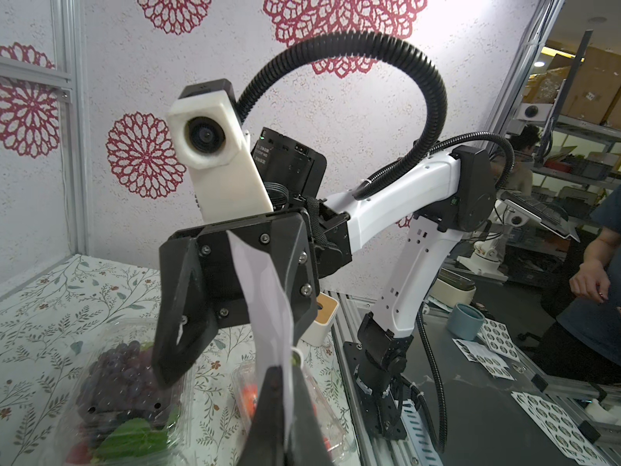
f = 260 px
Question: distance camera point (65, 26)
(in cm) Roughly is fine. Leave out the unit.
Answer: 53

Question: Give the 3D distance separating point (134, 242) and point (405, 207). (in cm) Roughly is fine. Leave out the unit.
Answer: 74

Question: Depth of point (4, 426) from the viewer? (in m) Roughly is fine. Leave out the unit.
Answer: 0.31

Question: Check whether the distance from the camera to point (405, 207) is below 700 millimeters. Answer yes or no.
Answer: yes

